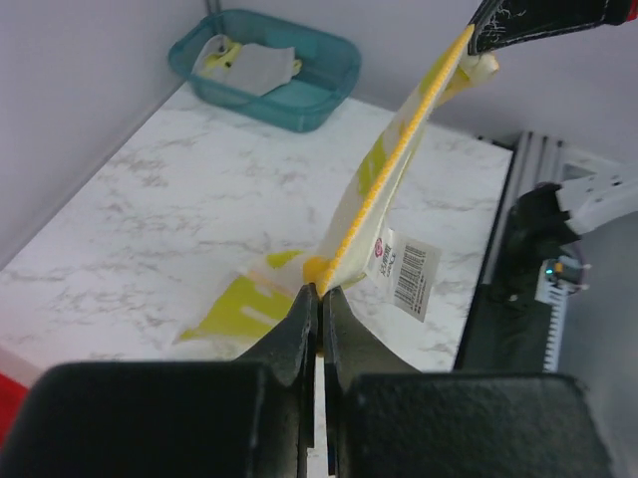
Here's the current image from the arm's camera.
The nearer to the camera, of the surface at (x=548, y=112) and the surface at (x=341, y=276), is the surface at (x=341, y=276).
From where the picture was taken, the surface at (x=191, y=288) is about 0.614 m away.
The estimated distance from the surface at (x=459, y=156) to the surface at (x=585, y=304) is 0.342 m.
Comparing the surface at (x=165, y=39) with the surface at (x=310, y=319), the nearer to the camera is the surface at (x=310, y=319).
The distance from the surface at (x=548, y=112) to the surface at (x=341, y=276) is 0.799 m.
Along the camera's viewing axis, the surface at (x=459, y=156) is 0.769 m out.
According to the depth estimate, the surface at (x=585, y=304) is 0.623 m from the camera.
